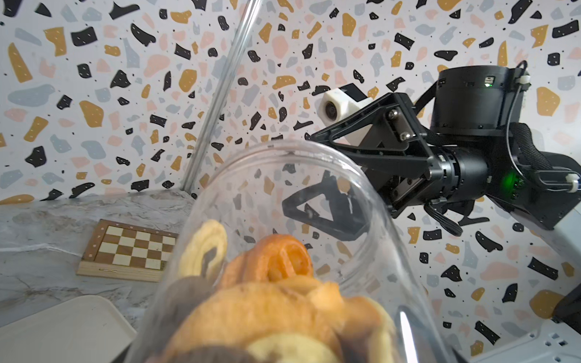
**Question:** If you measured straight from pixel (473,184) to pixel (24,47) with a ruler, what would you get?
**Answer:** 0.676 m

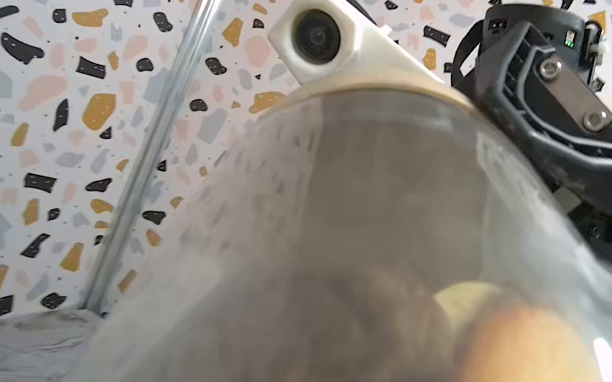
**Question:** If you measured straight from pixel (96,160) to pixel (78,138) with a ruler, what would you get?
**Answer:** 0.054 m

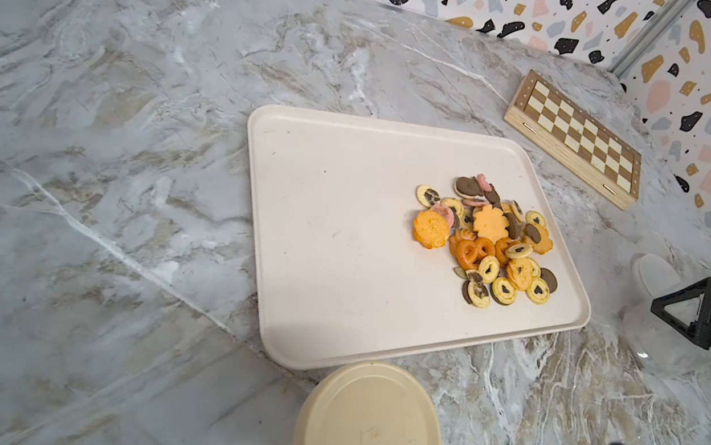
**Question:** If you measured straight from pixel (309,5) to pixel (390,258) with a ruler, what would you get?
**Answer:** 0.365 m

